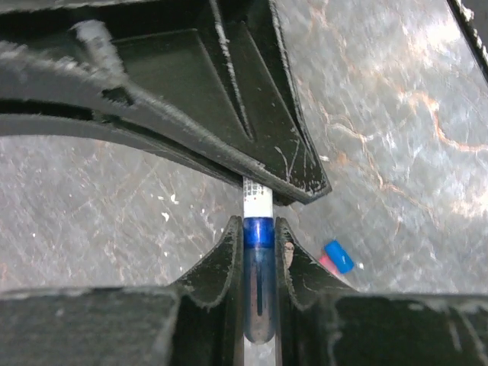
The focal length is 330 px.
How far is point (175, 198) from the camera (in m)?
0.386
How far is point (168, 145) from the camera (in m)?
0.109
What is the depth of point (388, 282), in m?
0.313
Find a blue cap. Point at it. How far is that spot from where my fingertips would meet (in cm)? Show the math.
Where the fingertips would meet: pixel (261, 225), depth ≈ 14.9 cm
Blue cap: pixel (335, 252), depth ≈ 31.5 cm
Ahead = object depth - fingertip depth = 31.5 - 14.9 = 16.6 cm
Right of the fingertips ≈ 6.9 cm
Down from the fingertips ≈ 4.6 cm
Distance = √(ahead² + right² + down²) = √(16.6² + 6.9² + 4.6²) = 18.6 cm
